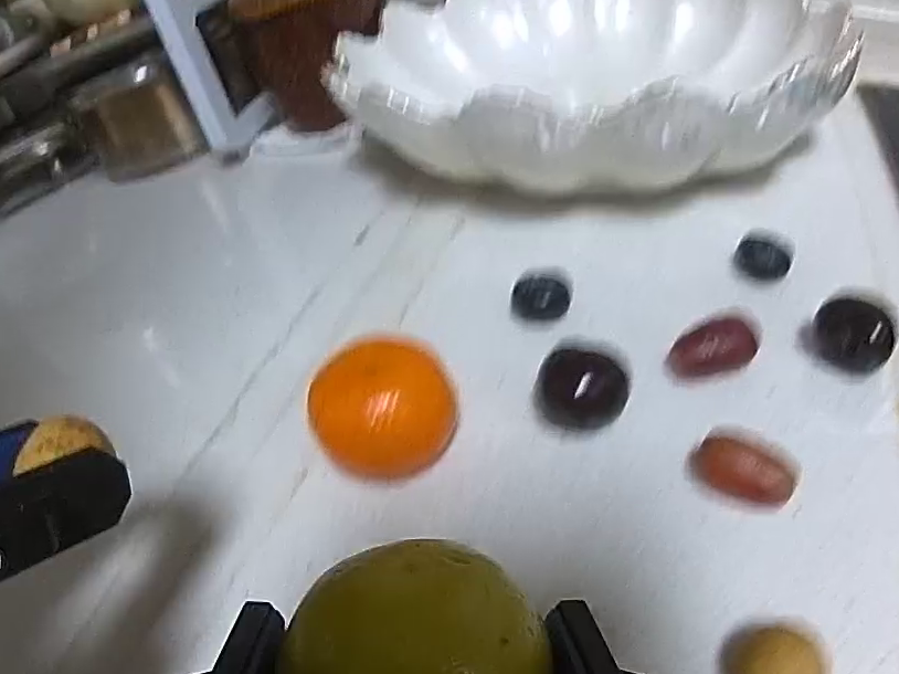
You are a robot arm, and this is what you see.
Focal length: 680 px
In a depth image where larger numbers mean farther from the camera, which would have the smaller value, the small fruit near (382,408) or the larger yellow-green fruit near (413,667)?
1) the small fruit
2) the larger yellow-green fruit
2

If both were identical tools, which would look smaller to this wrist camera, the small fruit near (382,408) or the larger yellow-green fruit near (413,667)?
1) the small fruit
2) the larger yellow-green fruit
1

